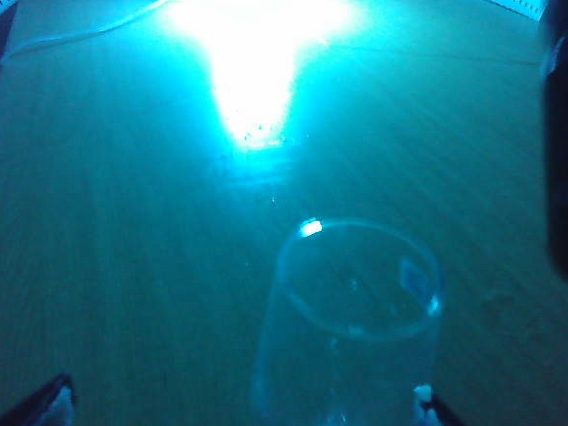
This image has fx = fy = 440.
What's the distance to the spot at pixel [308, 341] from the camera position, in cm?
Around 38.5 centimetres.
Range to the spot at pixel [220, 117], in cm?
Looks like 69.8 centimetres.
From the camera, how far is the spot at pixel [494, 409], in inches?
It's about 13.6 inches away.
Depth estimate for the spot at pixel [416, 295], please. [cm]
About 43.3 centimetres.
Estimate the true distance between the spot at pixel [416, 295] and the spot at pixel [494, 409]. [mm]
It comes to 119 millimetres.
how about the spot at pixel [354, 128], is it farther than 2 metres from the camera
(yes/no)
No.
